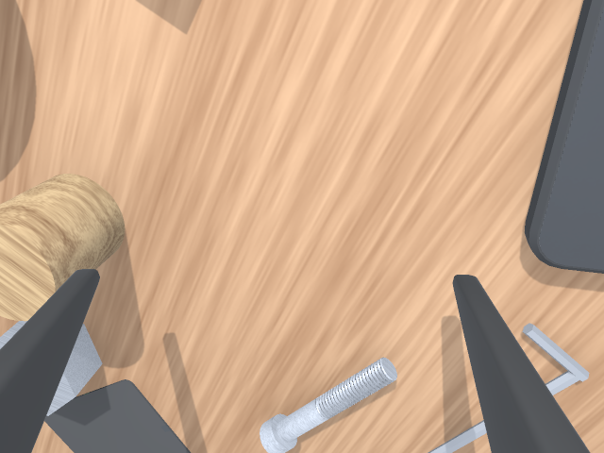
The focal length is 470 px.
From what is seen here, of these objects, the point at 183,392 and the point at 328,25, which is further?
the point at 183,392

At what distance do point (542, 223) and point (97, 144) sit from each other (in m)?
0.123

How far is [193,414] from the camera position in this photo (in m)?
0.182

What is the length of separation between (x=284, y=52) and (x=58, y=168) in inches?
3.15

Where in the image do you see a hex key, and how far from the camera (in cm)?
(554, 385), 14.2 cm

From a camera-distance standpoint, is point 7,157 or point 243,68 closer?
point 243,68

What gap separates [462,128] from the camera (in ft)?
0.385

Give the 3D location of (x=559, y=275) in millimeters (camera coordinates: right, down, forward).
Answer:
(71, 13, 129)

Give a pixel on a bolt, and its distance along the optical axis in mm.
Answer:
[325, 407], 155 mm

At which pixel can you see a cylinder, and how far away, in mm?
(53, 240), 121 mm

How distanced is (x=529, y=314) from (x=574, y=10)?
8.0 cm

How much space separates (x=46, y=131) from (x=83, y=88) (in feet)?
0.065

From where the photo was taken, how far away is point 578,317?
0.134 m

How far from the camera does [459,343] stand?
0.476ft

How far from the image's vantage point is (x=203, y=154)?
0.439 feet

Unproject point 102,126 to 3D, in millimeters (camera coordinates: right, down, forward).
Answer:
(-58, -29, 136)

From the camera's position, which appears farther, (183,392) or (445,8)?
(183,392)

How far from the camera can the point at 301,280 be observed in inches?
5.75

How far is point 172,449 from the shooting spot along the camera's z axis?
0.193 metres

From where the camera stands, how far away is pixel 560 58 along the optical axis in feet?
0.350
